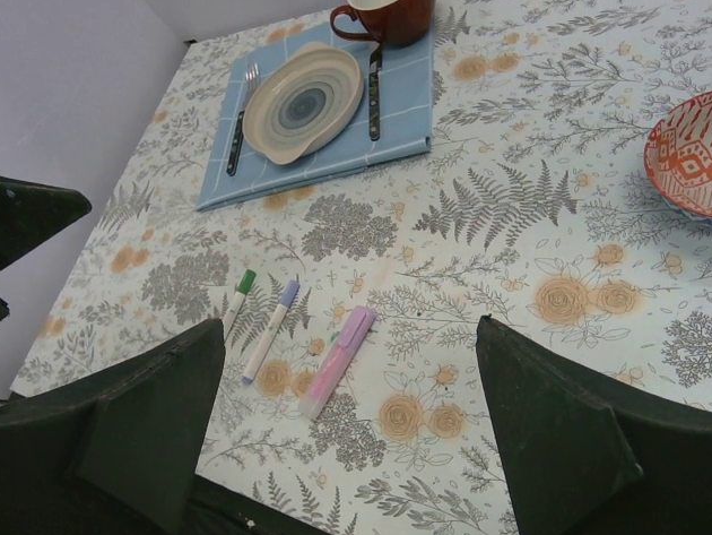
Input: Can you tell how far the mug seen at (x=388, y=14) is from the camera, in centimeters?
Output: It's roughly 53.8 cm from the lens.
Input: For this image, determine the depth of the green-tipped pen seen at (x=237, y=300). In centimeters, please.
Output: 52.4 cm or so.
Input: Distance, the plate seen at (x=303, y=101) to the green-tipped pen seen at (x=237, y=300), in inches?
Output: They're about 11.7 in apart.
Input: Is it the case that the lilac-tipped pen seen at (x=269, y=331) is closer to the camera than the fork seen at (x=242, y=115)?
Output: Yes.
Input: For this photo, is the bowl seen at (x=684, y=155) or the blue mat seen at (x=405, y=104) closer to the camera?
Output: The bowl is the nearer one.
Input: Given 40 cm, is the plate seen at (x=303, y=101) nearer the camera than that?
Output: No.
